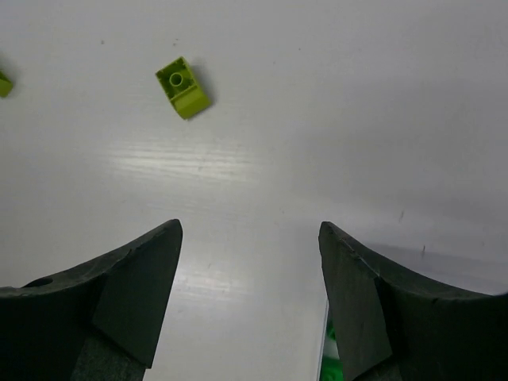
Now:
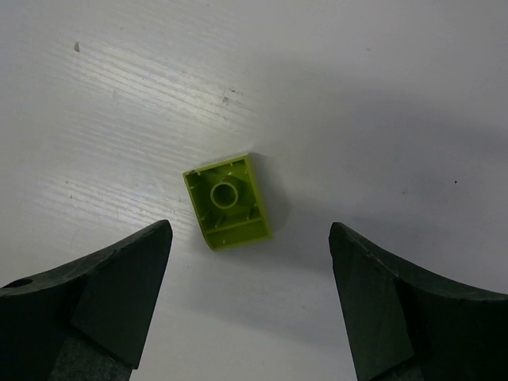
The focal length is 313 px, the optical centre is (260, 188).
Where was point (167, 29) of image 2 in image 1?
[141, 19]
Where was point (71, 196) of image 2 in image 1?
[105, 114]
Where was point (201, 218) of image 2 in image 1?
[166, 93]
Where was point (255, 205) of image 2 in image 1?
[192, 79]
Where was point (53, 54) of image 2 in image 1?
[92, 46]
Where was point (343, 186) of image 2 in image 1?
[239, 67]
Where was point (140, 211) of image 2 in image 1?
[141, 111]
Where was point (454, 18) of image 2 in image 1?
out of view
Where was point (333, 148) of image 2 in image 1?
[229, 49]
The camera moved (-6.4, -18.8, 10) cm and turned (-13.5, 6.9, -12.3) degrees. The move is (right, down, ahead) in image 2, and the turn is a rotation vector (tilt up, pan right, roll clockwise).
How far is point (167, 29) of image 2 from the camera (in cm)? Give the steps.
In image 1: (141, 19)
Lens distortion: small
Corrected for the turn = (141, 19) rotated by (13.5, -6.9, 12.3) degrees = (126, -140)
Shift in y = -140 − 29 = -169 px
Pixels from centre = -140 − 188 = -328 px
Depth = (focal length × move down − pixels from centre × move ahead) / shift = (313 × (-18.8) − (-328) × 10) / (-169) = (-5884.4 − (-3280)) / (-169) = -2604.4 / (-169) = 15.4 cm
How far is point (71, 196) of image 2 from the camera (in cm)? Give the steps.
In image 1: (105, 114)
Lens distortion: small
Corrected for the turn = (105, 114) rotated by (13.5, -6.9, 12.3) degrees = (67, -22)
Shift in y = -22 − 196 = -218 px
Pixels from centre = -22 − 188 = -210 px
Depth = (focal length × move down − pixels from centre × move ahead) / shift = (313 × (-18.8) − (-210) × 10) / (-218) = (-5884.4 − (-2100)) / (-218) = -3784.4 / (-218) = 17.4 cm
